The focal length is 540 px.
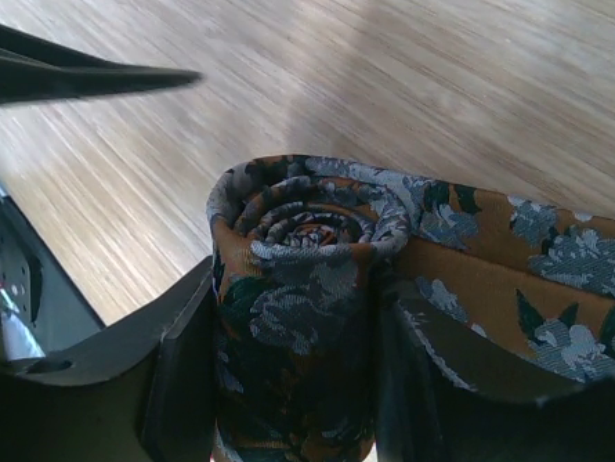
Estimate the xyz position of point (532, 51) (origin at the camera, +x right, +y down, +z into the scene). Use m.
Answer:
(0.051, -0.040, 0.120)

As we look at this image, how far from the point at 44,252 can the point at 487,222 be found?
1.117 feet

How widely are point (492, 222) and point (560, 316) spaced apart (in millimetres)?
26

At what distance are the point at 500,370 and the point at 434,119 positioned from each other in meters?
0.084

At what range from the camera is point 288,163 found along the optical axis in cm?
15.7

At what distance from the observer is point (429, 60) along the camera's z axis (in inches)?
5.43

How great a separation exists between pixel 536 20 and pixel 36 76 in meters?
0.117

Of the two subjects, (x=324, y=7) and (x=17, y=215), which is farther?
(x=17, y=215)

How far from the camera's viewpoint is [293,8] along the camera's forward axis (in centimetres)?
16.4

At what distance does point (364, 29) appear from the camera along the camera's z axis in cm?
14.9

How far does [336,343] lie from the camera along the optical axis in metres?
0.088

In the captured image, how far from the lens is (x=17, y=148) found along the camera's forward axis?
0.371 metres

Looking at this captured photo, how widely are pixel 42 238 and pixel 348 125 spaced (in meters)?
0.302

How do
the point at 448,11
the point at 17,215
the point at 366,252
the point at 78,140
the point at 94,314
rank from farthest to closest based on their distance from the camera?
the point at 17,215
the point at 94,314
the point at 78,140
the point at 448,11
the point at 366,252

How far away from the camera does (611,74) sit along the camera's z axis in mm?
110

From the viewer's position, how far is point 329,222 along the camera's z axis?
5.50 inches

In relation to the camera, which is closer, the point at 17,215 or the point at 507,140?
the point at 507,140

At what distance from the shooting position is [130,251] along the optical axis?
289 mm

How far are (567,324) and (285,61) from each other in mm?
112

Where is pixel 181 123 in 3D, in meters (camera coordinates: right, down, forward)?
(-0.052, -0.045, 0.223)

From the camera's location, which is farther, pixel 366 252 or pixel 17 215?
pixel 17 215

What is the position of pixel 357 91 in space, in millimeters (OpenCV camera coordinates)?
(15, -41, 157)

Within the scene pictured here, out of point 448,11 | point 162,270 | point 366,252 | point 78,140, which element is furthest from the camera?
point 78,140
